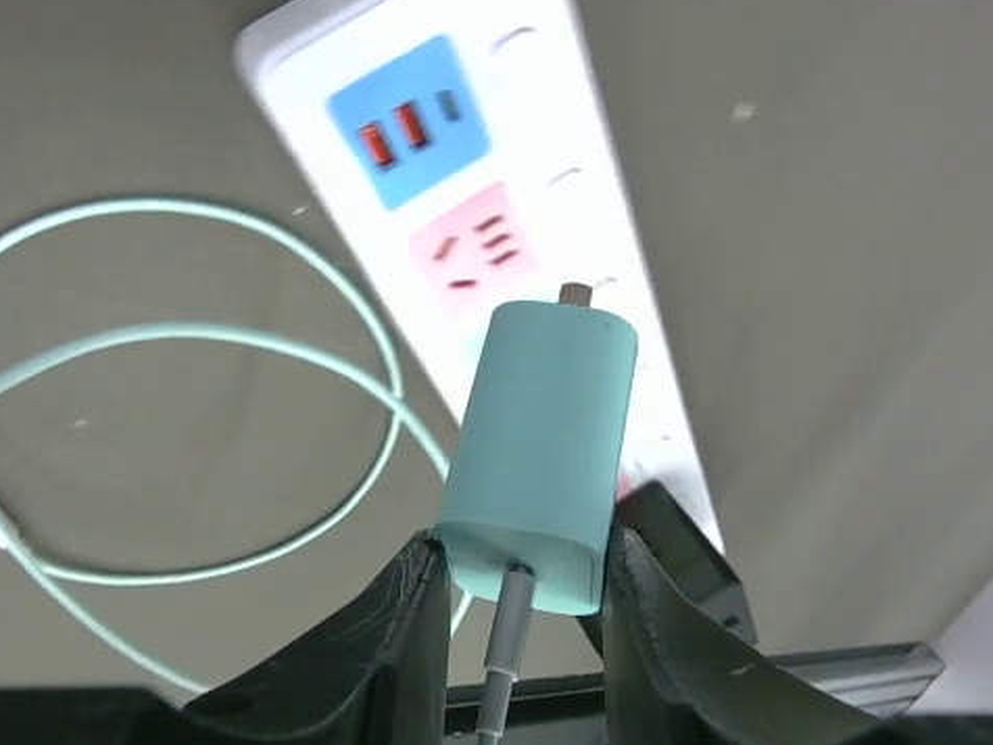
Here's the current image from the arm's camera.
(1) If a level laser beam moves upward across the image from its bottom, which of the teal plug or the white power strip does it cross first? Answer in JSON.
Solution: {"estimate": "the teal plug"}
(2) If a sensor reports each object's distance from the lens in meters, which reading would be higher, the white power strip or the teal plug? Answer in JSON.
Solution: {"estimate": "the white power strip"}
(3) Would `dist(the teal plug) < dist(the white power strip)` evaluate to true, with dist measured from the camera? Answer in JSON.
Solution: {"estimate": "yes"}
